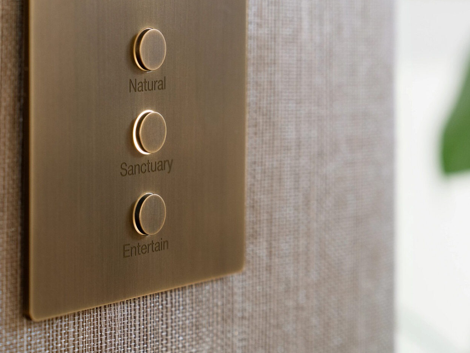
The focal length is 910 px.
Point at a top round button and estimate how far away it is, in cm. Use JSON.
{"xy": [149, 49], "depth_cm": 24.3}
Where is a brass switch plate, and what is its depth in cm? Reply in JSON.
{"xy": [102, 127], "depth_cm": 23.7}
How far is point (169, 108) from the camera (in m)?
0.250
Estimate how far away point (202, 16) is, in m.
0.257
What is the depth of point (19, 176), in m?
0.231
